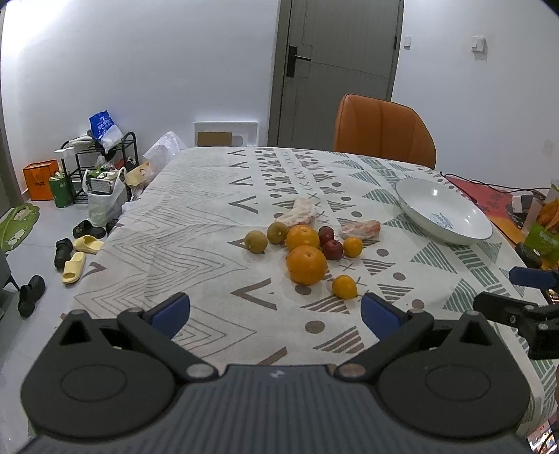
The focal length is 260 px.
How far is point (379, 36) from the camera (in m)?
1.343
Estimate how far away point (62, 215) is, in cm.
150.2
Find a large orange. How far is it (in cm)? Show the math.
Pixel: (307, 265)
Opposite edges: (300, 245), (313, 284)
Size in pixels = √((313 − 300)² + (284 − 245)²) = 41 px
True size ≈ 4.1 cm
Distance = focal length × true size / size in pixels = 260 × 4.1 / 41 = 26.0 cm
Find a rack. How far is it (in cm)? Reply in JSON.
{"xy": [80, 169], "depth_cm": 165.0}
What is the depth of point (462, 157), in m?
1.018
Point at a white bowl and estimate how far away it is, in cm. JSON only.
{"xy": [439, 210], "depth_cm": 44.2}
